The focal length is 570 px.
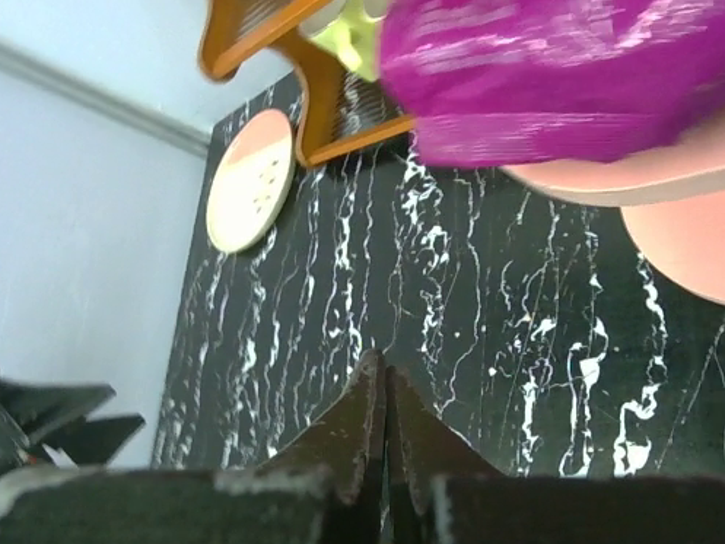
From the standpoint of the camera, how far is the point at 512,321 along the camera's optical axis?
16.95 inches

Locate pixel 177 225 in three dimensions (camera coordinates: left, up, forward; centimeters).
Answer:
(31.3, 7.8, 99.1)

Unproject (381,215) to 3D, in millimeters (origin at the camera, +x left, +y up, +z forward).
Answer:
(-20, 58, 588)

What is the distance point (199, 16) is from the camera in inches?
29.38

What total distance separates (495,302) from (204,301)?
0.51m

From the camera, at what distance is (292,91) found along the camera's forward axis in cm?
81.3

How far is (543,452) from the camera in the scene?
0.38 metres

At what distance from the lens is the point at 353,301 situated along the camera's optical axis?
0.58m

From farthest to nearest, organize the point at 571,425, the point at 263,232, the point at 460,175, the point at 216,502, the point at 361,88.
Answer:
1. the point at 263,232
2. the point at 361,88
3. the point at 460,175
4. the point at 571,425
5. the point at 216,502

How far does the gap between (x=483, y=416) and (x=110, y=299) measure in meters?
0.68

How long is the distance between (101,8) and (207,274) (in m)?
0.37

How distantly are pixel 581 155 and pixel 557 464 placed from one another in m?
0.27

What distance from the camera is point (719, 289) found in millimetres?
309

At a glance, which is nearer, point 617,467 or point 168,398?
point 617,467

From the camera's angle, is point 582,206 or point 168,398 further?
point 168,398

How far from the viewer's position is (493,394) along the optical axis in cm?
42.5

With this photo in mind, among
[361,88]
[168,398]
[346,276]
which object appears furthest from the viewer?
[168,398]

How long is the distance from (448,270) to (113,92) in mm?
698

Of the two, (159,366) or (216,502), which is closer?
(216,502)

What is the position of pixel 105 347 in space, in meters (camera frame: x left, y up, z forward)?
(0.391, -0.116, 0.883)

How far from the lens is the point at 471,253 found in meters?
0.48

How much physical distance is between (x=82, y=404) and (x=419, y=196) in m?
0.37

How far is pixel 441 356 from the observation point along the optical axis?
0.47 metres
